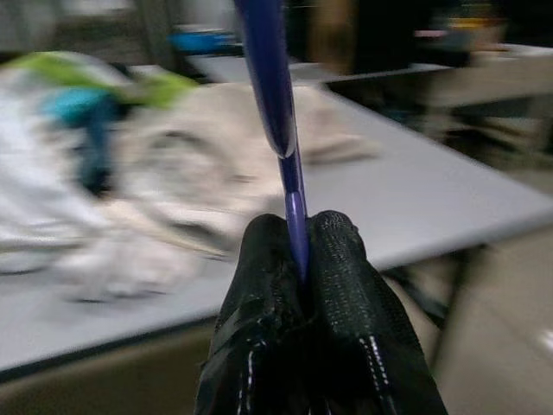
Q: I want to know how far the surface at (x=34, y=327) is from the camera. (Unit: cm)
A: 26.4 cm
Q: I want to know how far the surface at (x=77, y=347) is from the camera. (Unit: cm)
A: 25.1 cm
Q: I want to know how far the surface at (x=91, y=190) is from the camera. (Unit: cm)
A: 37.2 cm
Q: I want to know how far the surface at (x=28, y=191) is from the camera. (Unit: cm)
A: 31.2 cm
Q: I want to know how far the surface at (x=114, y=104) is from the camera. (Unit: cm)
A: 45.5 cm
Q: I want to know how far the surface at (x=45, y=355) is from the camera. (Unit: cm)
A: 24.5 cm
